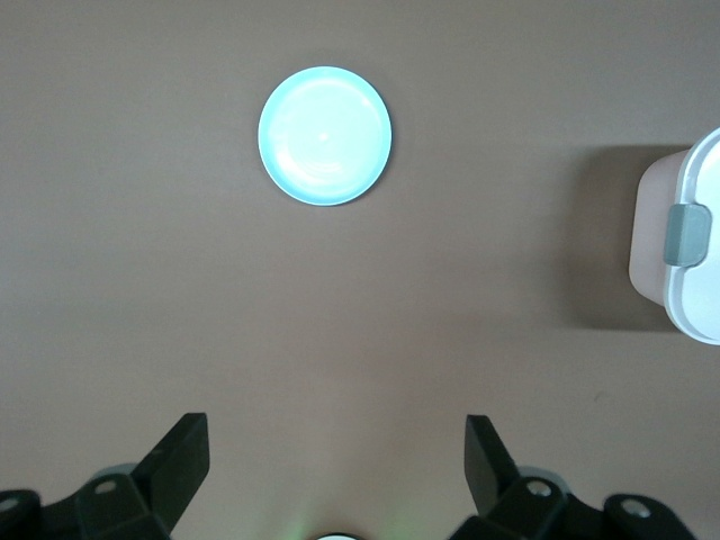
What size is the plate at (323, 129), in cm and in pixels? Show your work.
Real span ~ 18.6 cm
Edge pixels: (324, 66), (324, 205)
Span in the image = 205 - 66 = 139 px
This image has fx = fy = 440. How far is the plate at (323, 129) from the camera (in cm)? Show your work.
Depth = focal length * real span / span in the image = 440 * 18.6 / 139 = 58.9 cm
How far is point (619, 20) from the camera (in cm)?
56.3
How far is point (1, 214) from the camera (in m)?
0.67
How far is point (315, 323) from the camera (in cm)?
66.0
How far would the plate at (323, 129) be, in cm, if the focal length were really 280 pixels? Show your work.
Depth = focal length * real span / span in the image = 280 * 18.6 / 139 = 37.5 cm
